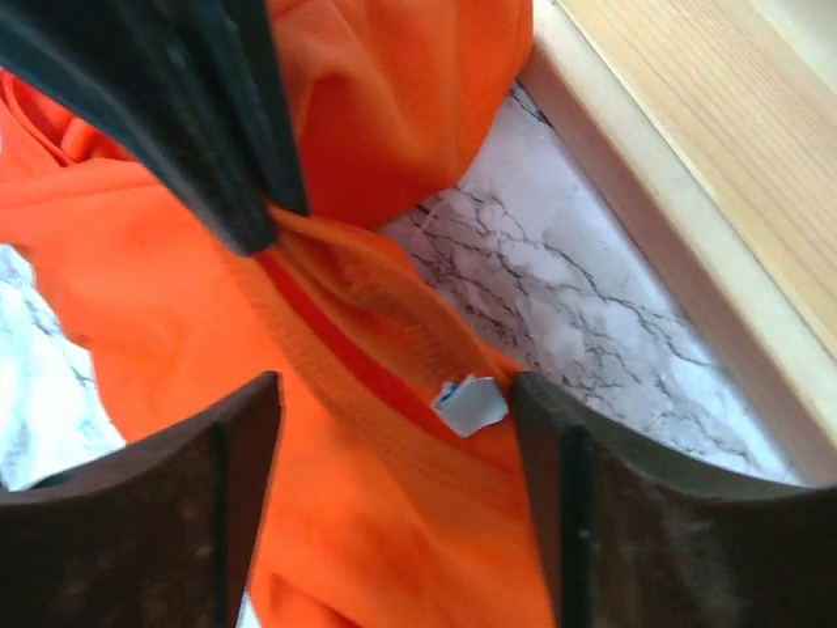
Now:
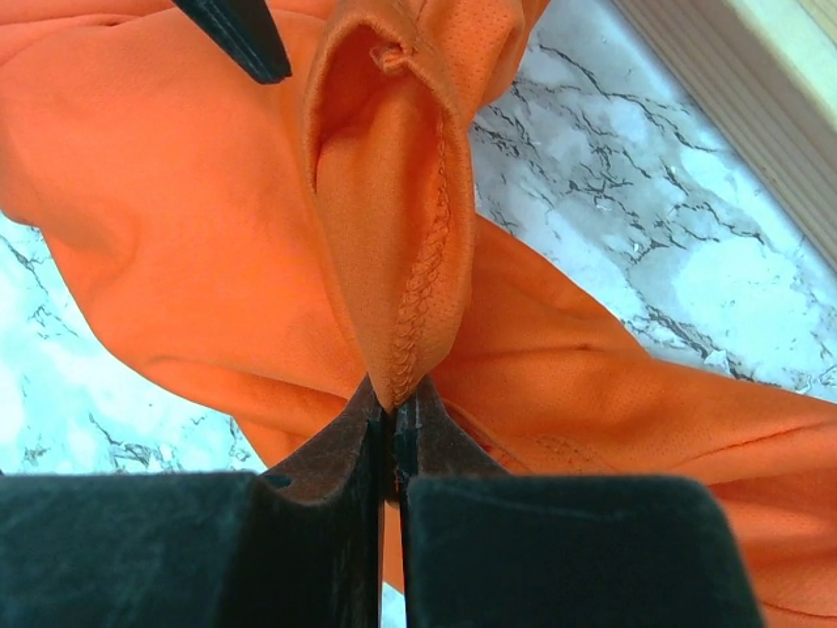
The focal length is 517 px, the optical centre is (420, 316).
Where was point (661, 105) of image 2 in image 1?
[655, 314]
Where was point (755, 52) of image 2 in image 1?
[728, 312]
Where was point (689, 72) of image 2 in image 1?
[681, 294]
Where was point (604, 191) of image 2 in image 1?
[595, 390]
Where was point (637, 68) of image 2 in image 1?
[635, 276]
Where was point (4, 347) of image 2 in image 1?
[53, 451]
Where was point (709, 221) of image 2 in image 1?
[695, 433]
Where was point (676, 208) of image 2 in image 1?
[663, 416]
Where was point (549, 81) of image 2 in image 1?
[551, 279]
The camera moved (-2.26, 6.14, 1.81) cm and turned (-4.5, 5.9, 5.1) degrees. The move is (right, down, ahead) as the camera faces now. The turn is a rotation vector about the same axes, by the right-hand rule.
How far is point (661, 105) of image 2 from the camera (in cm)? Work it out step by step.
Same point in image 1: (655, 314)
Lens distortion: small
Corrected for the turn = (655, 314) rotated by (4.5, -5.9, -5.1) degrees = (592, 256)
Shift in y = 256 - 105 = 151 px
Pixels from centre = 256 - 316 = -60 px
Depth = (focal length * move down - pixels from centre * move ahead) / shift = (517 * 6.14 - (-60) * 1.81) / 151 = (3174.38 - (-108.6)) / 151 = 3282.98 / 151 = 21.7 cm
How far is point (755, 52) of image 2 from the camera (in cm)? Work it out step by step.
Same point in image 1: (728, 312)
Lens distortion: small
Corrected for the turn = (728, 312) rotated by (4.5, -5.9, -5.1) degrees = (658, 249)
Shift in y = 249 - 52 = 197 px
Pixels from centre = 249 - 316 = -67 px
Depth = (focal length * move down - pixels from centre * move ahead) / shift = (517 * 6.14 - (-67) * 1.81) / 197 = (3174.38 - (-121.27)) / 197 = 3295.65 / 197 = 16.7 cm
